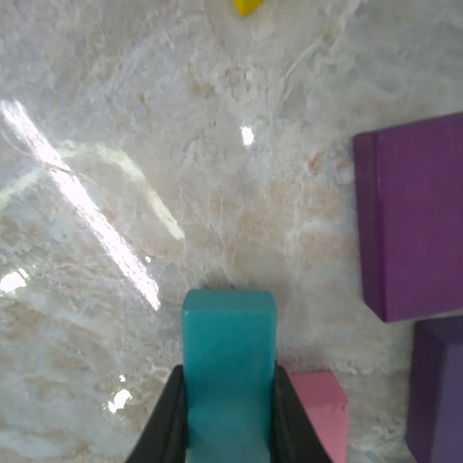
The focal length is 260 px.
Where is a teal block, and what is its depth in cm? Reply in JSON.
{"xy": [228, 320], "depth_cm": 8.0}
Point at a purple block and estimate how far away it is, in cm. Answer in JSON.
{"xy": [414, 161], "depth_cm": 7.6}
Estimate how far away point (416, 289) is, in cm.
8.6
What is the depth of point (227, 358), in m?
0.08
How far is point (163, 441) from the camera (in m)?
0.06
